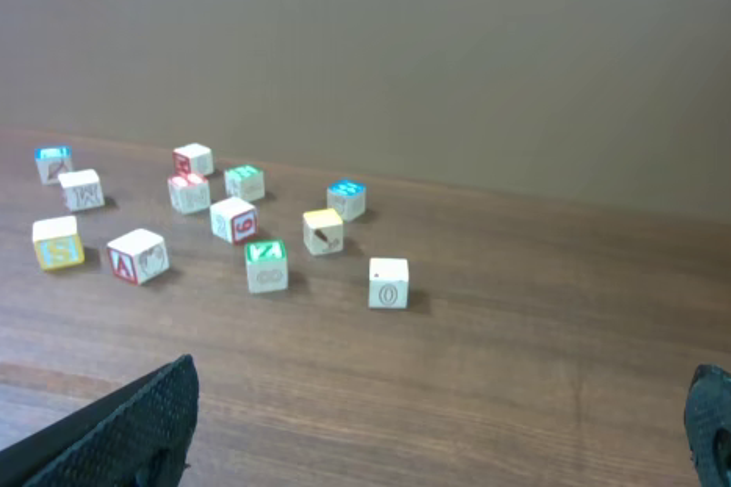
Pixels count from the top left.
The remaining forward travel before the fingers are even with the yellow-faced cube at (57,230) is 28.8 centimeters.
The off-center distance of the yellow-faced cube at (57,230) from the gripper centerline is 31.5 centimeters to the left.
